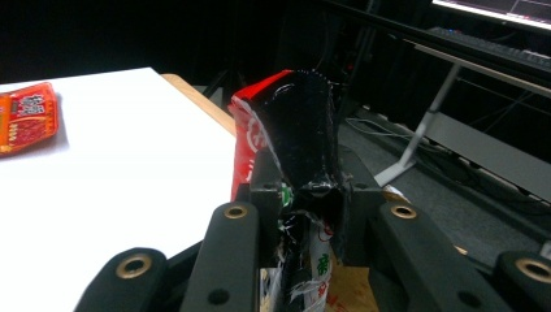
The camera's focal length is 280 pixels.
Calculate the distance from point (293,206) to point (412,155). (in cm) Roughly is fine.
That's roughly 172 centimeters.
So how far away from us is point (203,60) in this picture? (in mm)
It's roughly 1618 millimeters from the lens.
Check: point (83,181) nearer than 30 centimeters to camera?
no
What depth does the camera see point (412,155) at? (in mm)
Around 1616 millimeters.
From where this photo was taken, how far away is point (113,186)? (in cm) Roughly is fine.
Looks like 38 centimeters.
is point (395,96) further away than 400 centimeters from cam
no
